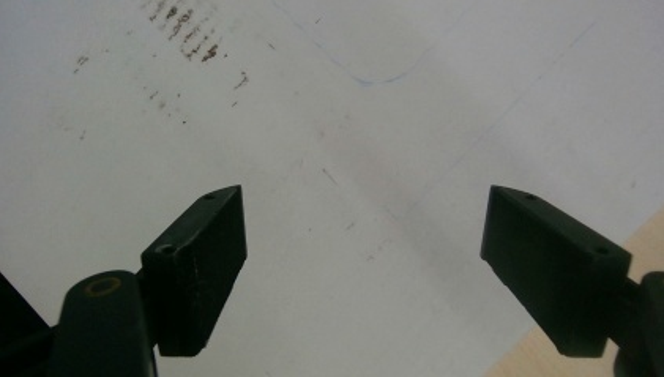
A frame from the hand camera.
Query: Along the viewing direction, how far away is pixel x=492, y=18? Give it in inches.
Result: Its depth is about 9.7 in.
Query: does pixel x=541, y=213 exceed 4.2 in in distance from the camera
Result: Nope
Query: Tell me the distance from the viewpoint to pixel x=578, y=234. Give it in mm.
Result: It's about 71 mm away.
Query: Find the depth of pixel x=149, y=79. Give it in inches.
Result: 10.3 in or so.
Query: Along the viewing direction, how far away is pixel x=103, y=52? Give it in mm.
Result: Maybe 265 mm.
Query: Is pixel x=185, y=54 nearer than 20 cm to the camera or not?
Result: Nope
